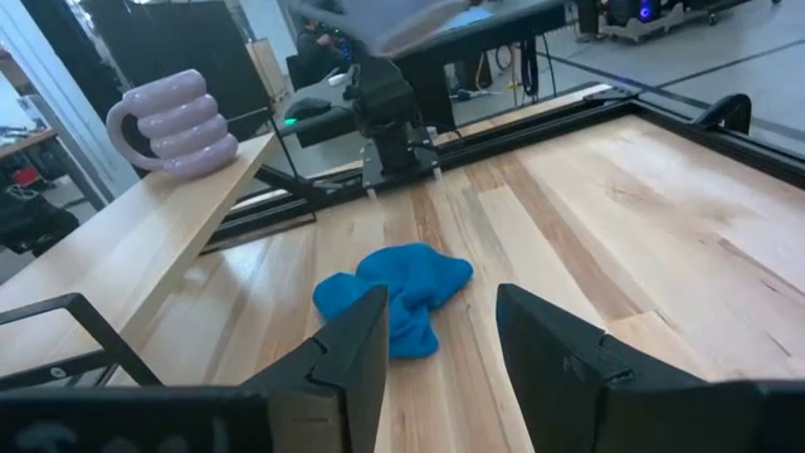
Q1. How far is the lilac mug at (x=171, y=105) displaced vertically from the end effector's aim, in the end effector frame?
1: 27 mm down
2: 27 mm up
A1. 2: 27 mm up

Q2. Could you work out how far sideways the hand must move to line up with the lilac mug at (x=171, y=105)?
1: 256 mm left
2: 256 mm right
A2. 1: 256 mm left

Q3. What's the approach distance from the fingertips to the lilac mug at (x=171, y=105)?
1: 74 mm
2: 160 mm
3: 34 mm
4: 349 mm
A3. 4: 349 mm

